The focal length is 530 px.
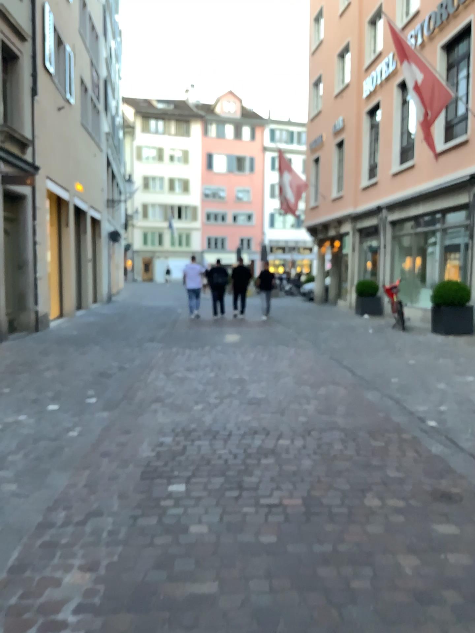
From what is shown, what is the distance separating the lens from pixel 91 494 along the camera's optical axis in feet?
10.2

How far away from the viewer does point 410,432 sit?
4258mm

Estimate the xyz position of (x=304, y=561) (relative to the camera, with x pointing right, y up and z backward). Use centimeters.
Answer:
(30, -111, -234)

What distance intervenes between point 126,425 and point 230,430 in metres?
0.89

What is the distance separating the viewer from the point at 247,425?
4.41 m

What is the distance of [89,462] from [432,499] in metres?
2.20

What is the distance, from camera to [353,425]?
4.44 m

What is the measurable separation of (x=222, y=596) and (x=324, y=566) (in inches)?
19.0

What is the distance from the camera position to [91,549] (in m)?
2.47

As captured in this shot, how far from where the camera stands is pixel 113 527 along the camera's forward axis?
269 centimetres

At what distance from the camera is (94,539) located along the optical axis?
2566 millimetres

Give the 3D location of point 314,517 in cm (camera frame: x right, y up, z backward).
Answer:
(40, -108, -277)

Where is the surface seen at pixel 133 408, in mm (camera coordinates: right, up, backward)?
(-959, -918, -4969)

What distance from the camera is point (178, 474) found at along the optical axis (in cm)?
335

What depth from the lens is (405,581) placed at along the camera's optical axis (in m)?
2.19
